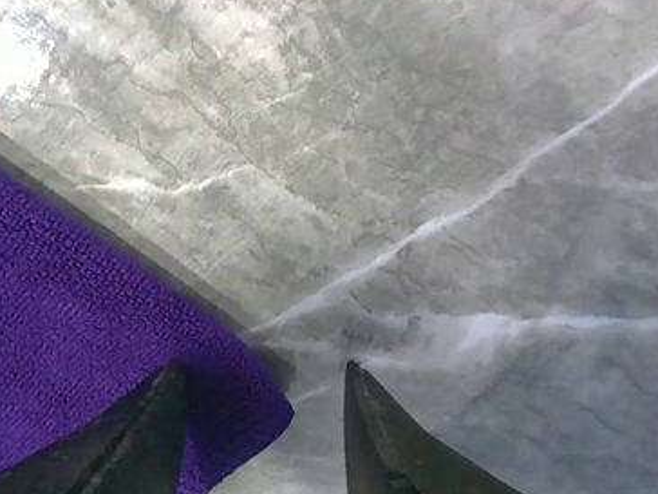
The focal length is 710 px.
[request] Figure out the depth difference between the spot at (x=210, y=478) and the closer spot at (x=203, y=131)
In centimeters, please. No need to be exact. Use a full sentence.
[reply] The camera's distance to the spot at (x=210, y=478) is greater than its distance to the spot at (x=203, y=131) by 3cm.
[request] What's the distance from my viewpoint to the spot at (x=197, y=444) (centimeters)? No need to be exact. Use a full sentence.
[reply] The image puts the spot at (x=197, y=444) at a depth of 16cm.
[request] Tell me by how much the spot at (x=257, y=426) is farther from the camera than the spot at (x=481, y=60). In centimeters, please. No need to be exact. Use a full sentence.
[reply] Depth-wise, the spot at (x=257, y=426) exceeds the spot at (x=481, y=60) by 3cm.
[request] The spot at (x=431, y=29) is how far from the camera (centimeters)? No need to be exact. Use a full sentence.
[reply] Relative to the camera, the spot at (x=431, y=29) sits at a depth of 12cm.
[request] Does the spot at (x=109, y=118) fall at a range of less than 30cm from the camera? Answer yes or no.
[reply] Yes
